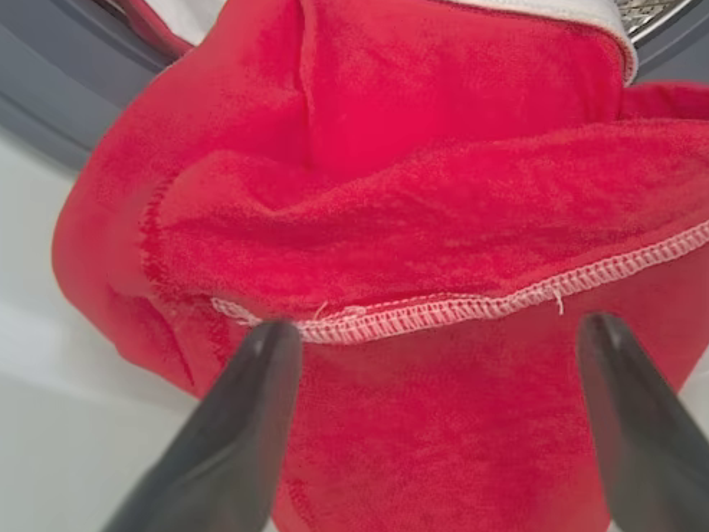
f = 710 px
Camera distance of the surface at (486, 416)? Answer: 7.4 in
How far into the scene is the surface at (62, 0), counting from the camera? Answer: 9.3 in
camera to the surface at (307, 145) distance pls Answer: 6.9 in
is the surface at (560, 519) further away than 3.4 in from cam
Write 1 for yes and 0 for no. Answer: 1
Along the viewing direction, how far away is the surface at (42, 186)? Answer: 8.8 in
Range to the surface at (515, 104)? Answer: 7.5 in
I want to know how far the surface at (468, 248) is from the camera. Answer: 5.5 in
